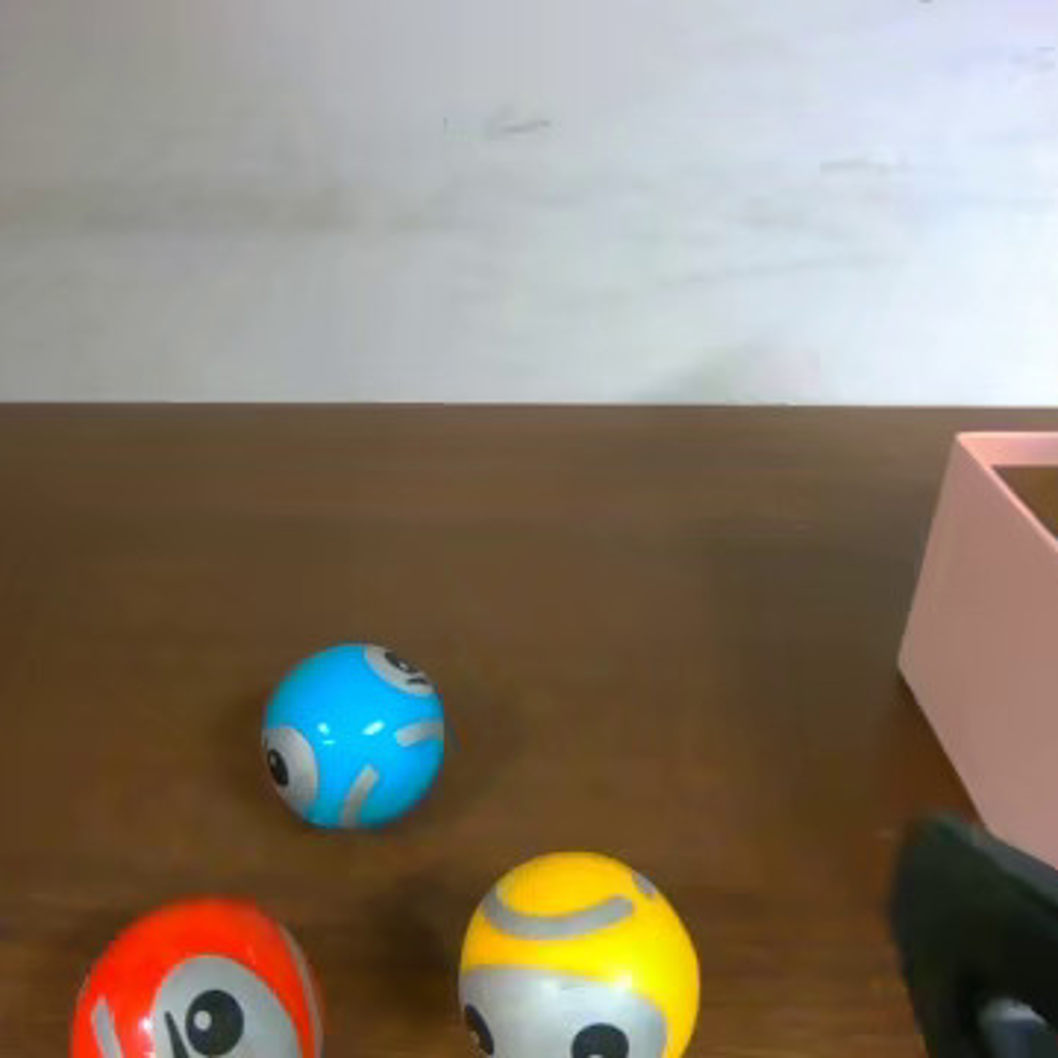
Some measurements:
(1) Always grabbing the leftmost remaining item in view, which of the red ball @ (x=198, y=988) or the blue ball @ (x=357, y=709) gets picked second?
Solution: the blue ball
(2) To slide the blue ball @ (x=357, y=709) to the horizontal centre of the photo, which way should it move, right or left?
Solution: right
(3) Suppose a tracker confused the two and placed the yellow ball @ (x=577, y=971) at the red ball @ (x=198, y=988)'s location. In the image, is its error toward the right or left?
Solution: left
